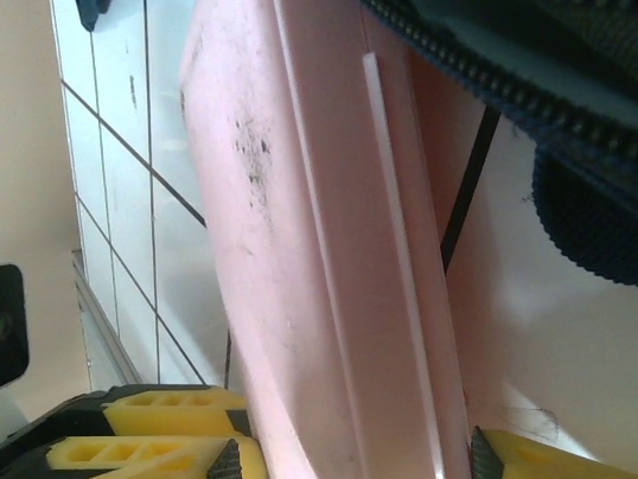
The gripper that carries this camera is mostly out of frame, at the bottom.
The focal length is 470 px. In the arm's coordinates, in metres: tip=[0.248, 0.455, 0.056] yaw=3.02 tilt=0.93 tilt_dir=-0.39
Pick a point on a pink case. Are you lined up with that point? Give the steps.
Pink case: pixel (297, 100)
Where the gripper would land if lowered straight down: (350, 462)
Gap right in the picture: about -0.007 m
Gap up in the picture: about 0.069 m
Picture right, in the arm's axes = (cos(yaw), sin(yaw)) = (cos(3.02), sin(3.02)) = (-0.993, 0.121)
Picture up, in the arm's axes = (-sin(yaw), cos(yaw)) = (-0.121, -0.993)
Move = gap right * picture right + gap up * picture up = -0.007 * (-0.993, 0.121) + 0.069 * (-0.121, -0.993) = (-0.001, -0.069) m
New position = tip + move = (0.248, 0.455) + (-0.001, -0.069) = (0.247, 0.386) m
Length of the move = sqrt((-0.001)^2 + (-0.069)^2) = 0.069 m
Lined up (within 0.02 m)? 0.069 >= 0.02, so no
